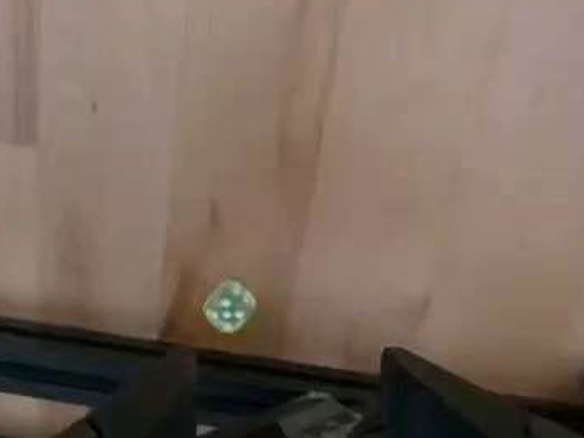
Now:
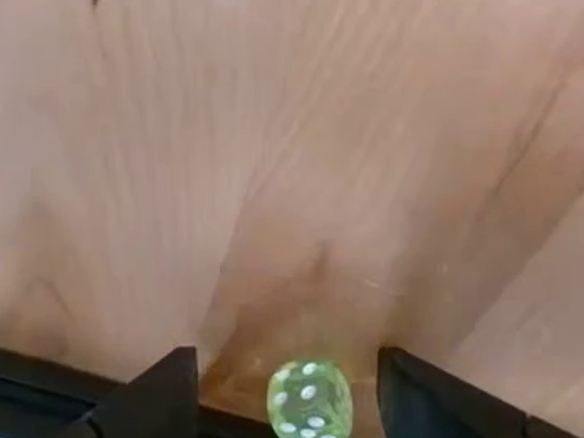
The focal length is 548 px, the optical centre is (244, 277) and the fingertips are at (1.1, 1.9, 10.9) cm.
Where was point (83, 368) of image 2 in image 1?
[95, 328]
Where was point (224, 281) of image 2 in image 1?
[168, 244]
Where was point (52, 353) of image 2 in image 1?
[79, 319]
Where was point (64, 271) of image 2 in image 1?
[84, 256]
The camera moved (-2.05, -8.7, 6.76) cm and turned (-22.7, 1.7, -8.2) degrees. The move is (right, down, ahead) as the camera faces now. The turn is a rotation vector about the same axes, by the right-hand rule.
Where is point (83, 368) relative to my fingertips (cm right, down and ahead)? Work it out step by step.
Same point in image 1: (95, 328)
Lens distortion: small
Corrected for the turn = (95, 328) rotated by (22.7, -1.7, 8.2) degrees = (79, 81)
Parallax in y = 81 − 368 = -287 px
Pixels from centre = 81 − 277 = -196 px
Depth = (focal length × move down − pixels from centre × move ahead) / parallax = (548 × (-8.7) − (-196) × 6.76) / (-287) = (-4767.6 − (-1324.96)) / (-287) = -3442.64 / (-287) = 12.0 cm
Right of the camera = (x − centre x) × depth / focal length = (83 − 244) × 12.0 / 548 = -3.5 cm
Down from the camera = (y − centre y) × depth / focal length = (368 − 277) × 12.0 / 548 = 2.0 cm
From the fingertips = (right, down, depth) − fingertips = (-3.5, 2.0, 12.0) − (1.1, 1.9, 10.9) = (-4.6, 0.1, 1.1) cm
Between the fingers? maybe
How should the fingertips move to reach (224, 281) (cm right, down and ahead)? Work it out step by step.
Same point in image 1: (168, 244)
Lens distortion: small
Corrected for the turn = (168, 244) rotated by (22.7, -1.7, 8.2) degrees = (164, -6)
Parallax in y = -6 − 281 = -287 px
Pixels from centre = -6 − 277 = -283 px
Depth = (focal length × move down − pixels from centre × move ahead) / parallax = (548 × (-8.7) − (-283) × 6.76) / (-287) = (-4767.6 − (-1913.08)) / (-287) = -2854.52 / (-287) = 9.9 cm
Right of the camera = (x − centre x) × depth / focal length = (224 − 244) × 9.9 / 548 = -0.4 cm
Down from the camera = (y − centre y) × depth / focal length = (281 − 277) × 9.9 / 548 = 0.1 cm
From the fingertips = (right, down, depth) − fingertips = (-0.4, 0.1, 9.9) − (1.1, 1.9, 10.9) = (-1.5, -1.8, -1.0) cm
Between the fingers? no
